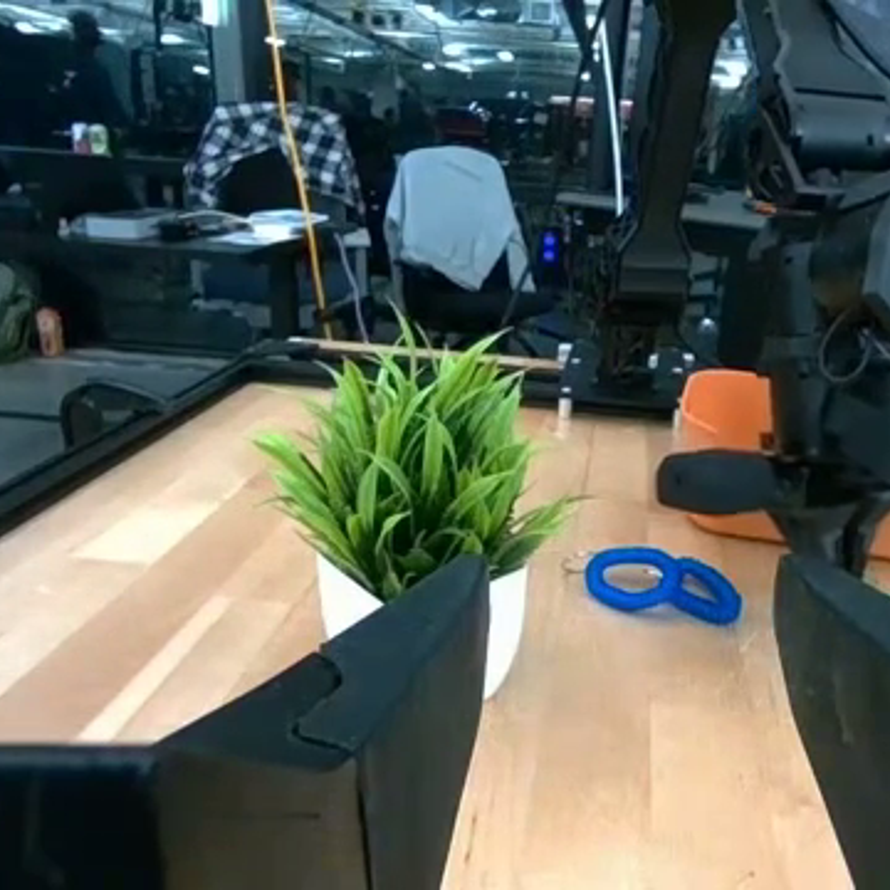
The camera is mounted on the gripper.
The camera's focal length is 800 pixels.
> The potted plant at column 401, row 480 sideways from the fingers: how far? No need to be exact.
Lining my fingers up with the potted plant at column 401, row 480 takes a sideways move of 7 cm left.
> Give the depth of the potted plant at column 401, row 480 relative to the camera. No need to be exact.
The estimated depth of the potted plant at column 401, row 480 from the camera is 29 cm.
